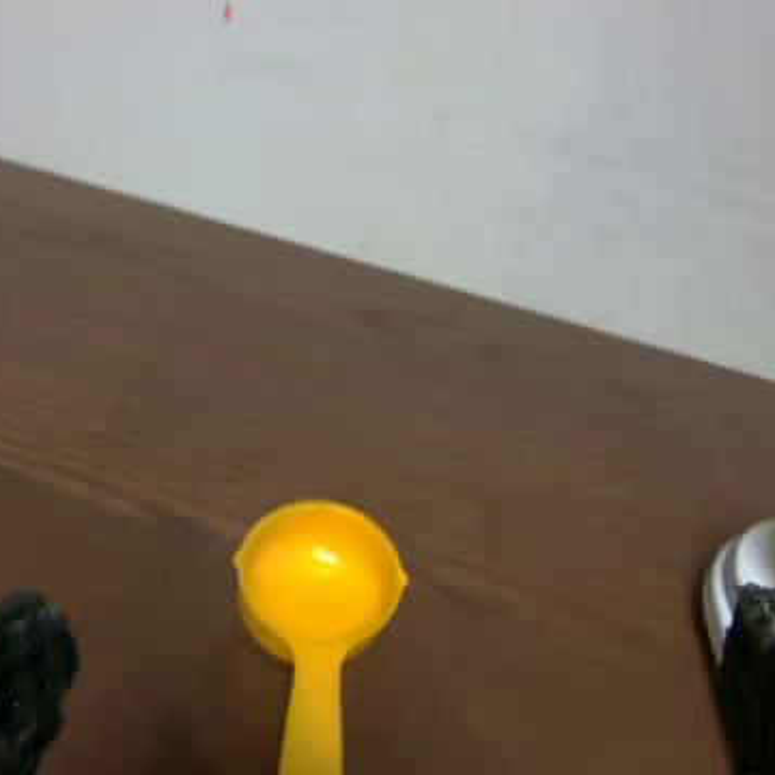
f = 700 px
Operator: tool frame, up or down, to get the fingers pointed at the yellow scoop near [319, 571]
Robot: You'd move down.
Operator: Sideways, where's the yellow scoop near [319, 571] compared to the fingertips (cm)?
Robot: 3.6 centimetres left.
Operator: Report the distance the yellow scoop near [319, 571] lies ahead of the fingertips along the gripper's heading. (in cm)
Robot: Around 16.8 centimetres forward.
